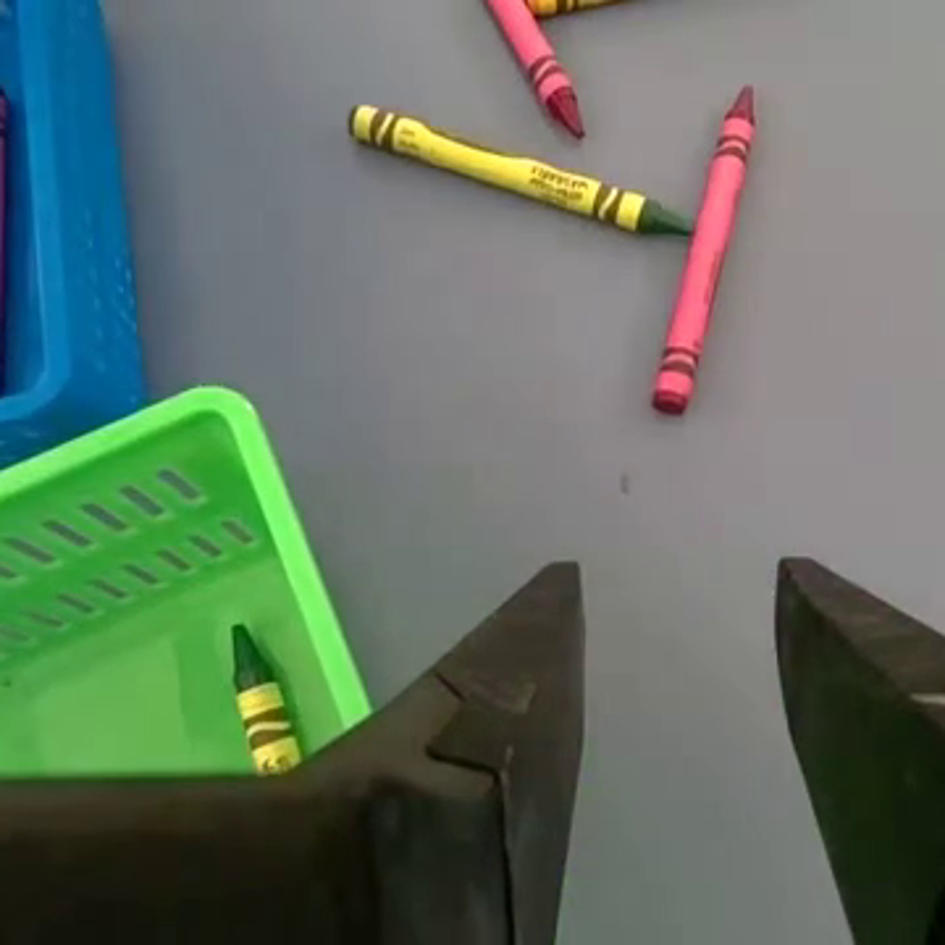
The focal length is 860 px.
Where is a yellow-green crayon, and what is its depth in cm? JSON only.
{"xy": [384, 129], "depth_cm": 21.4}
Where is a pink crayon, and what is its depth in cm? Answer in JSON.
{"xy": [717, 213], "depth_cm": 20.9}
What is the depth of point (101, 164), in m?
0.19
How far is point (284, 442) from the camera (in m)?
0.20
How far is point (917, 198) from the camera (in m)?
0.22
